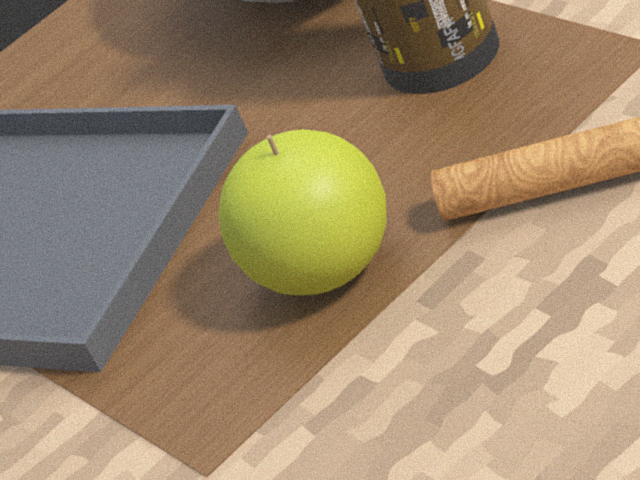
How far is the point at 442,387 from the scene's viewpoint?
2.547 ft

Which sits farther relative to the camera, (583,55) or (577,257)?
(583,55)

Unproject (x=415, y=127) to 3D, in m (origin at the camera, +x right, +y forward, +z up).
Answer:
(0.050, 0.926, 0.059)

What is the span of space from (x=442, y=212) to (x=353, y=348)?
0.082m

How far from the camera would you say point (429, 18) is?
915 millimetres

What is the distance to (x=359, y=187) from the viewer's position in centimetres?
81.3

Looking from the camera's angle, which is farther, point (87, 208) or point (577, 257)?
point (87, 208)

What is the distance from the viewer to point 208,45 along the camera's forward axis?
1.059m

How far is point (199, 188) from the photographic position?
3.062 feet

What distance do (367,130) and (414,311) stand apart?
0.151m

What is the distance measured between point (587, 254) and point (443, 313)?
7.1 cm

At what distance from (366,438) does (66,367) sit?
0.584 feet

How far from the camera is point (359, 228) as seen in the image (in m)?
0.812

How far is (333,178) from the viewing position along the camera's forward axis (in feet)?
2.650

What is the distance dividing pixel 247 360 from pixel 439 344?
95 millimetres

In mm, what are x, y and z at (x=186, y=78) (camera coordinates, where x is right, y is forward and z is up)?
(-78, 1039, 95)

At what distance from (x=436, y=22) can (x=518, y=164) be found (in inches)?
4.61

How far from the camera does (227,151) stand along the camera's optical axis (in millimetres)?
956

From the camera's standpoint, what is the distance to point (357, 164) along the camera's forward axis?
2.691 feet

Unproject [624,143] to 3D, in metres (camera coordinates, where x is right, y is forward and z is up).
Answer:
(0.141, 0.823, 0.045)

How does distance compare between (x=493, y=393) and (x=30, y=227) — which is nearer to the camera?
(x=493, y=393)
